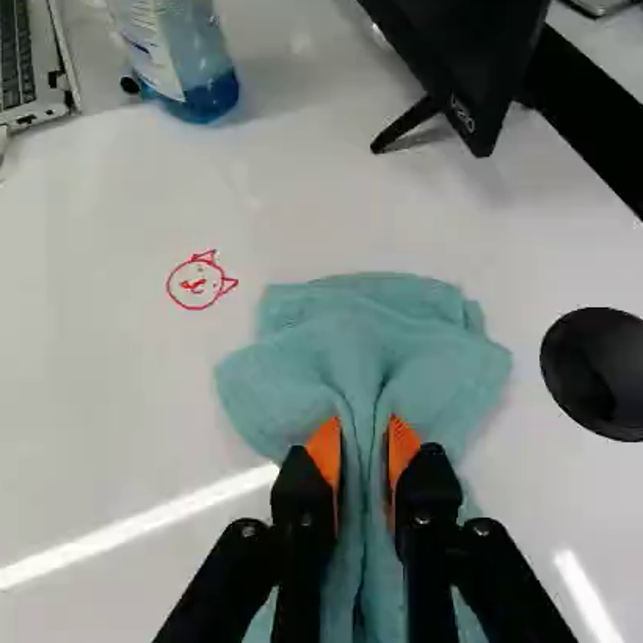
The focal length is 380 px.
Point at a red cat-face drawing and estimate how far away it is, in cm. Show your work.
Location: (201, 281)
Endpoints: (175, 302), (220, 265)
Span in the image = sqrt((220 - 175)^2 + (302 - 265)^2) = 58 px
Real span: about 4.0 cm
Distance = focal length * real span / span in the image = 380 * 4.0 / 58 = 26.2 cm
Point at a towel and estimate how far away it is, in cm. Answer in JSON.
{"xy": [369, 342], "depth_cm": 22.1}
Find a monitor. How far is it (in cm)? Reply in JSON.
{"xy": [463, 49], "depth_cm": 22.5}
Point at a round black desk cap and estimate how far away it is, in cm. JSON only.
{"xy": [613, 374], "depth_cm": 23.2}
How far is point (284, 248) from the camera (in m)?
0.275
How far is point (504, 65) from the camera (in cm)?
20.2
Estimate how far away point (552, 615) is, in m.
0.096
